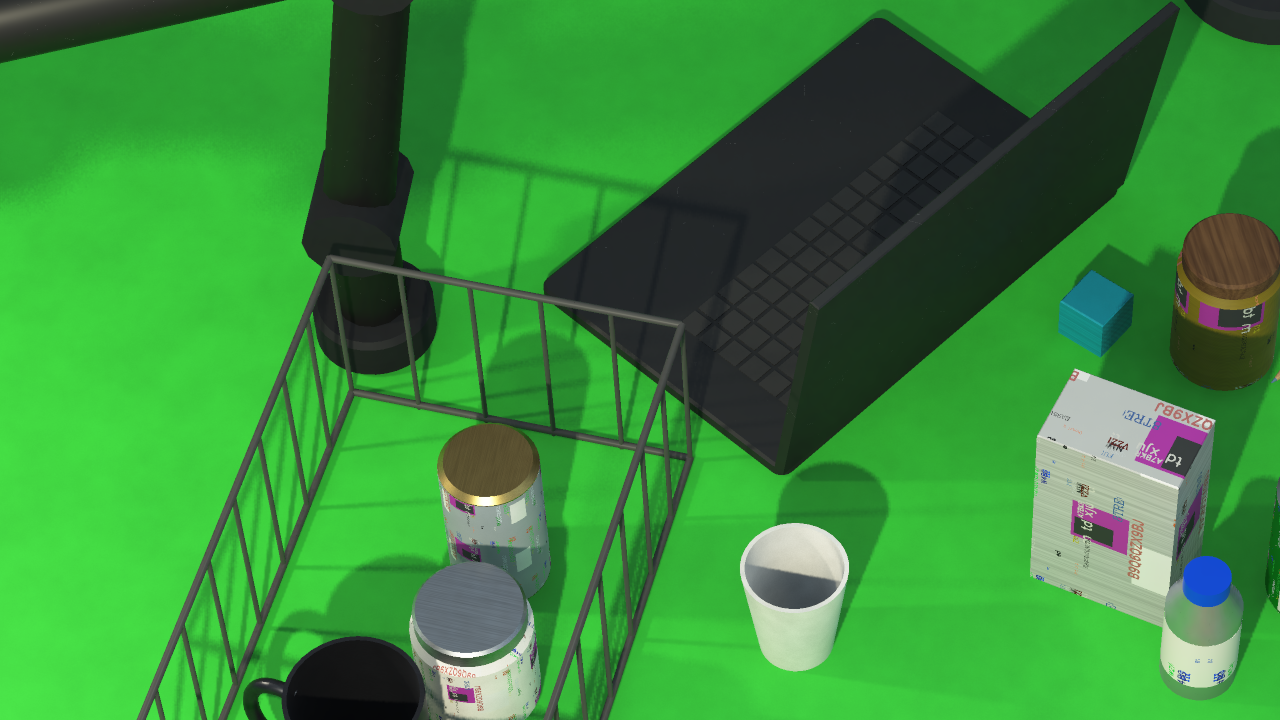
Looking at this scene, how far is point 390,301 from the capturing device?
111.92 inches

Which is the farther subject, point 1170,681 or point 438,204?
point 438,204

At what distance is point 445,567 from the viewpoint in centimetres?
265.7

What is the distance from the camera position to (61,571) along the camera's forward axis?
2786 mm

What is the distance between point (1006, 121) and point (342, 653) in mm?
671

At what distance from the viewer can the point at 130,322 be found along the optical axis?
9.556 ft

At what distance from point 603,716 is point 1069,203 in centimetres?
49.7

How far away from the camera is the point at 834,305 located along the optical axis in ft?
8.64

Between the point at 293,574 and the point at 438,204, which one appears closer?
the point at 293,574

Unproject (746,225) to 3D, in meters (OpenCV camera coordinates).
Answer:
(0.074, -0.094, 2.925)

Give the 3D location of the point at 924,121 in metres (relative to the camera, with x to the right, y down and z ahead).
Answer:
(0.202, -0.170, 2.976)

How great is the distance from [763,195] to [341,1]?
46.5 centimetres

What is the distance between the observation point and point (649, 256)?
291.2 cm

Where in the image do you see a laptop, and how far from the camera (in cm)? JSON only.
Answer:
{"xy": [835, 205], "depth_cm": 293.3}

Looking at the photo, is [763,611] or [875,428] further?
[875,428]

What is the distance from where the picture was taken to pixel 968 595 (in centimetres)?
274.1

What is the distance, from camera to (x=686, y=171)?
2.96m

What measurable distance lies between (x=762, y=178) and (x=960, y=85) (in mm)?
165
